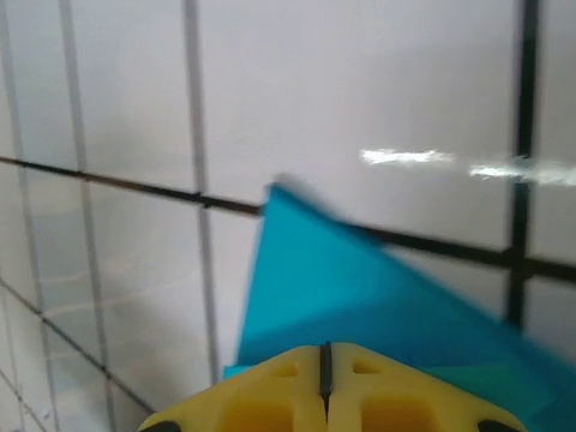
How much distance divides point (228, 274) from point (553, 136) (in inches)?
4.04

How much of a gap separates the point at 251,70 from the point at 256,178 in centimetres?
2.9

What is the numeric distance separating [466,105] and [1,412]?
549mm

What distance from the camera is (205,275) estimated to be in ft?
0.524

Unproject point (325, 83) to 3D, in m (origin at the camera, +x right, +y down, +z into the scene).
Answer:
(0.009, -0.030, 0.107)

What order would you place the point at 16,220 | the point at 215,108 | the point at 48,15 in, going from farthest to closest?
the point at 16,220 → the point at 48,15 → the point at 215,108

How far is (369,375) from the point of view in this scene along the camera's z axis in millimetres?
78

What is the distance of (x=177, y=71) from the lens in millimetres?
151

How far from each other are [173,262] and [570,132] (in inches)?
5.42

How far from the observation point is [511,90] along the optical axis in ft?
0.253

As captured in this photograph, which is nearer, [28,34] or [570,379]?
[570,379]

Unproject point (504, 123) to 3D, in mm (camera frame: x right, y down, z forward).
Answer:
(37, -16, 79)

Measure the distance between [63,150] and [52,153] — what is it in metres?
0.017

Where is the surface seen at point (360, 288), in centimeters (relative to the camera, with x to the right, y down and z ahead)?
(1.7, 1.6, 10.8)

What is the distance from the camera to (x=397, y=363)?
0.080m

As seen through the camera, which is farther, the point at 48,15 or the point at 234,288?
the point at 48,15

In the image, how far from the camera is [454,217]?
3.52 inches

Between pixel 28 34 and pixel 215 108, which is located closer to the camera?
pixel 215 108

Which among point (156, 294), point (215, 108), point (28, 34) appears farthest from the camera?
point (28, 34)

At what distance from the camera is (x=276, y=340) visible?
0.444 ft

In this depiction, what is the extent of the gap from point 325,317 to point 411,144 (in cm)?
4.9

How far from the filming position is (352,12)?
3.87 inches

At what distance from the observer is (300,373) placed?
0.080 meters
